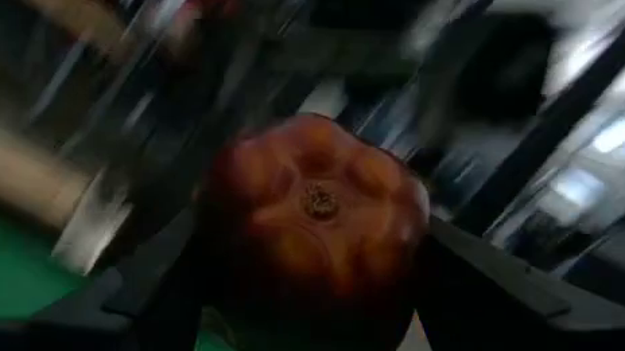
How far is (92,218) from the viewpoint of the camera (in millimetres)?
590

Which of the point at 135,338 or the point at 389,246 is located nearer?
the point at 135,338

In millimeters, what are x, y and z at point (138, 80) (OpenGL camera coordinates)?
(-951, 520, -2274)

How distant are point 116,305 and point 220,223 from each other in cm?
3.1

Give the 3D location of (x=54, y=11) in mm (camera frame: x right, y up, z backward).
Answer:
(-1565, 997, -2454)

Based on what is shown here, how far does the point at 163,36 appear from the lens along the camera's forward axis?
2183 mm

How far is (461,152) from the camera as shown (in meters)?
0.215

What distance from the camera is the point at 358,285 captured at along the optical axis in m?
0.084

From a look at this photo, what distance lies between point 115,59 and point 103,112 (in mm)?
331

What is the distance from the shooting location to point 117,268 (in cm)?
7.1

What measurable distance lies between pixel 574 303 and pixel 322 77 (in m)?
0.185

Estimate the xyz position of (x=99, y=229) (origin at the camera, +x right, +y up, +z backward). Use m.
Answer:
(-0.296, -0.075, -0.579)

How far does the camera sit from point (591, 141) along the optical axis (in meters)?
3.751

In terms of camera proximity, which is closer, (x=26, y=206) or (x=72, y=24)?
(x=26, y=206)

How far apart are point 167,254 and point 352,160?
4.2 centimetres

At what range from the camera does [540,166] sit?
59.8 centimetres

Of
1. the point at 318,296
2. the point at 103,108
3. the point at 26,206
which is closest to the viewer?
the point at 318,296

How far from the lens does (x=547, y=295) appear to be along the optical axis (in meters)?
0.069

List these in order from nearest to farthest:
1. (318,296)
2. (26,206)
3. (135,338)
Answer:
(135,338), (318,296), (26,206)

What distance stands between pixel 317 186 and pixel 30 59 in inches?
125.30

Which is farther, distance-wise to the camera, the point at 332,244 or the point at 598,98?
the point at 598,98

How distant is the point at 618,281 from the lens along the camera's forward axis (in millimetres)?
2004
